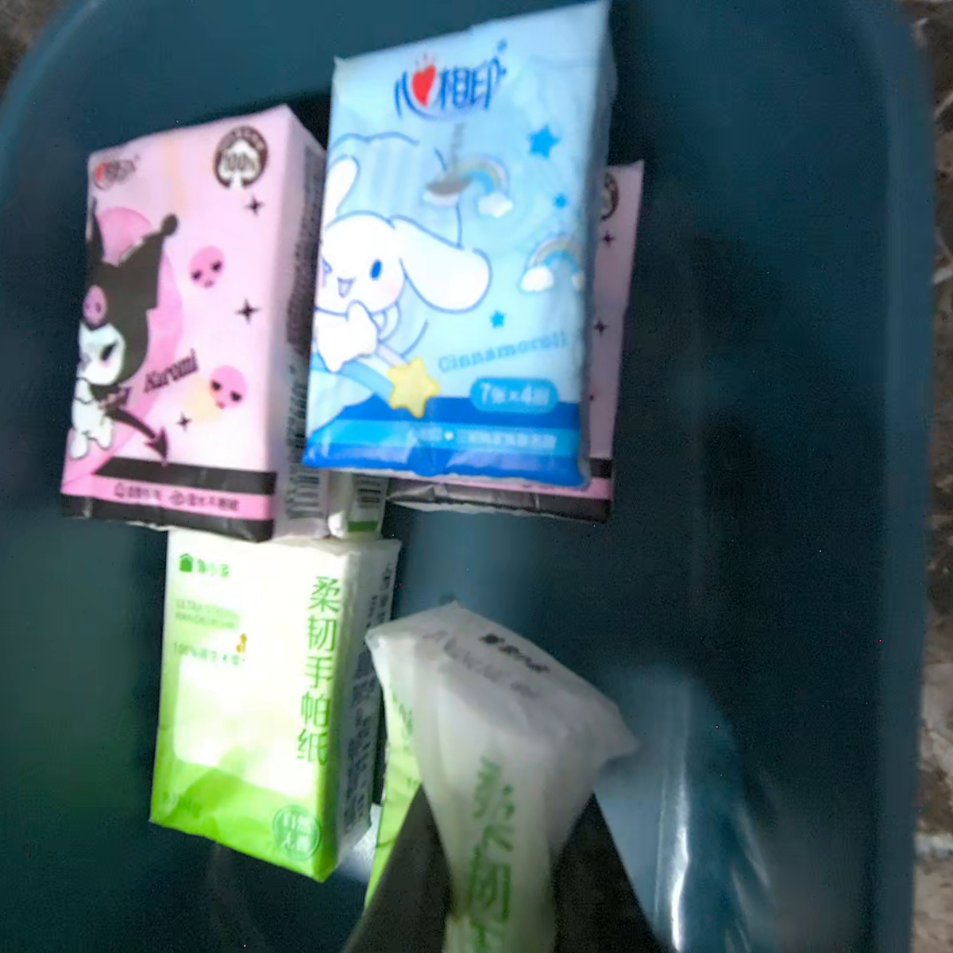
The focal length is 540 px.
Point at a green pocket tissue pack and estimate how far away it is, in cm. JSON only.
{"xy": [267, 686], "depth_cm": 12.6}
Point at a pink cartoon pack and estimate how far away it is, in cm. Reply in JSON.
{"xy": [187, 414], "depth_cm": 10.0}
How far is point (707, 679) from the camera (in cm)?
13.7
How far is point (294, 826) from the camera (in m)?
0.125
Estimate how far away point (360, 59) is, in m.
0.099
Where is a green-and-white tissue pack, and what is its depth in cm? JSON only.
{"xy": [515, 732], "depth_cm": 8.2}
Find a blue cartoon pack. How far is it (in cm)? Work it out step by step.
Position in the image: (468, 127)
Opposite edges: (322, 225), (590, 243)
Span in the image = √((590 − 322)² + (243 − 225)²) = 269 px
True span ≈ 4.9 cm
Distance = focal length × true span ÷ span in the image = 540 × 4.9 ÷ 269 = 9.8 cm
